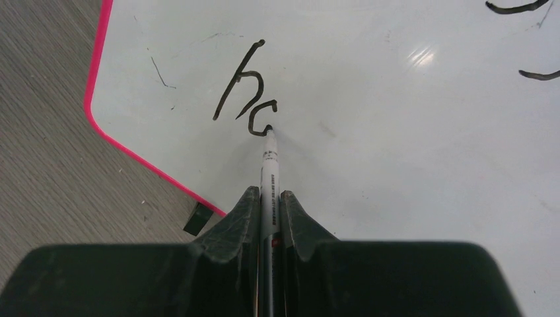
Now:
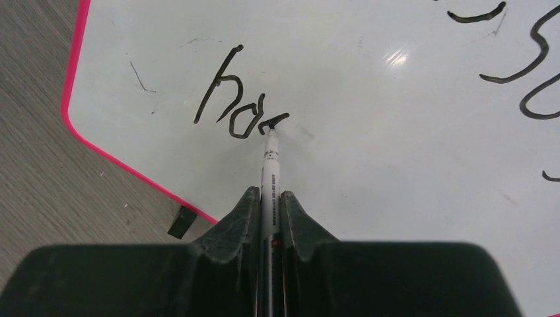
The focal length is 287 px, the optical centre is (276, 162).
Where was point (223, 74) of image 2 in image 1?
[244, 70]
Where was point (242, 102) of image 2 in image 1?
[262, 99]
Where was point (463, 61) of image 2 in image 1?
[501, 56]
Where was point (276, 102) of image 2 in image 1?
[297, 98]
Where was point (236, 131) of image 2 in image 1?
[255, 129]
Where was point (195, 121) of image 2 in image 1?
[214, 118]
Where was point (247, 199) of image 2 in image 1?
on the gripper
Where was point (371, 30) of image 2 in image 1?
[400, 23]
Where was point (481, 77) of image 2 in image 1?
[521, 73]
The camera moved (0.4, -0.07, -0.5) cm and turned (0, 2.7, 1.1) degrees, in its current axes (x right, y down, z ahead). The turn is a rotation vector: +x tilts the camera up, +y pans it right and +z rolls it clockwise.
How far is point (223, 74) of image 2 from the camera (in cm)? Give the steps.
Match in image 1: (244, 70)
Lens distortion: small
With the camera's turn undone = (244, 70) rotated by (0, -2.7, -1.1) degrees = (228, 70)
Disparity in x = 228 − 223 = 5 px, too small to triangulate
Depth ≈ 17.5 cm
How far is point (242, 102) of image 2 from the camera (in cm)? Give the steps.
Match in image 1: (262, 99)
Lens distortion: small
With the camera's turn undone = (262, 99) rotated by (0, -2.7, -1.1) degrees = (247, 99)
Disparity in x = 247 − 242 = 5 px, too small to triangulate
Depth ≈ 18.3 cm
